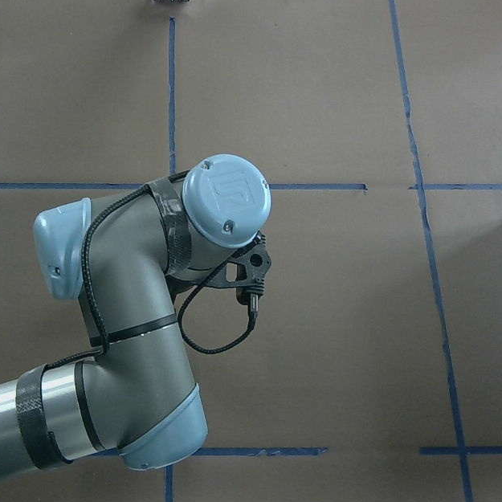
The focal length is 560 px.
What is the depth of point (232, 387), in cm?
79.0
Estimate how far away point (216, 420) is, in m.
0.770
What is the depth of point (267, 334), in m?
0.818
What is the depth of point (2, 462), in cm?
43.6
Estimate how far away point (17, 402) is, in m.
0.439
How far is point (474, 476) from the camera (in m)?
0.749
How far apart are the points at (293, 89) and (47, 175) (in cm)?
44.3
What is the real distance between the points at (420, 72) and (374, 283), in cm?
40.6
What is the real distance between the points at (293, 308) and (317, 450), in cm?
19.9
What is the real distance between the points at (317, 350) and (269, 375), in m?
0.079
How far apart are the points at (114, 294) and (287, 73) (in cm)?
68.3
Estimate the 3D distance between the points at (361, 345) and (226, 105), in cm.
45.1
